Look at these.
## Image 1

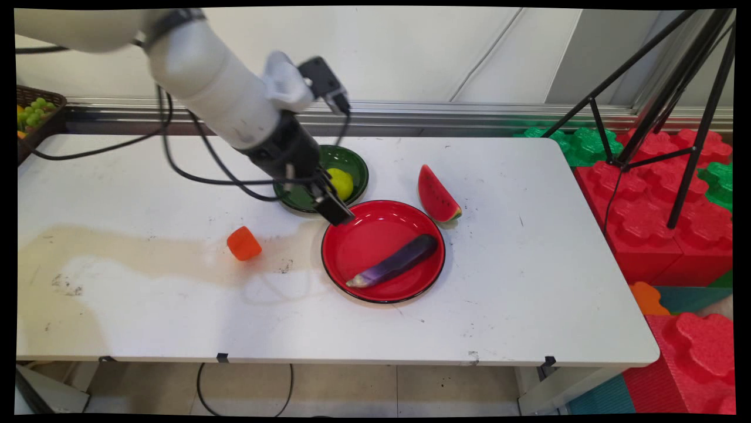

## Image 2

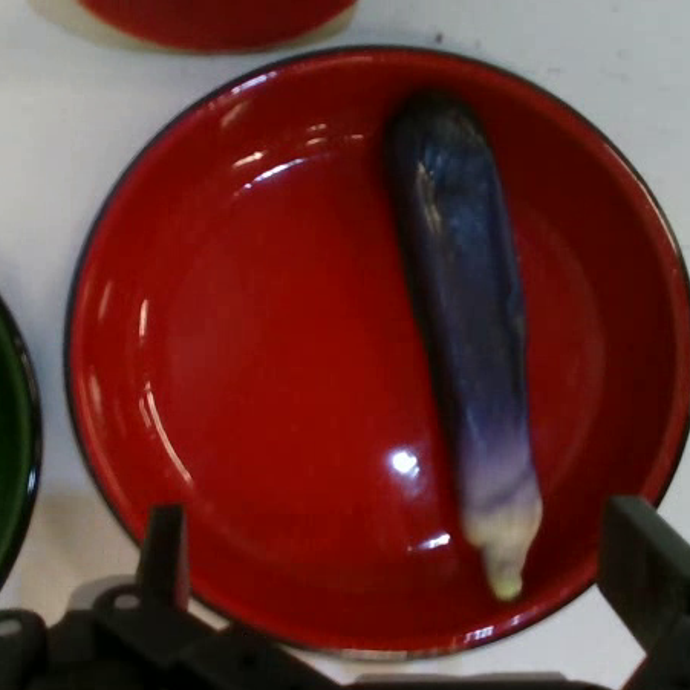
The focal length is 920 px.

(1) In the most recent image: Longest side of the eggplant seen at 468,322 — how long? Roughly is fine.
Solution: approx. 0.19 m
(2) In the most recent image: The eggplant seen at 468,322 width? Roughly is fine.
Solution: approx. 0.04 m
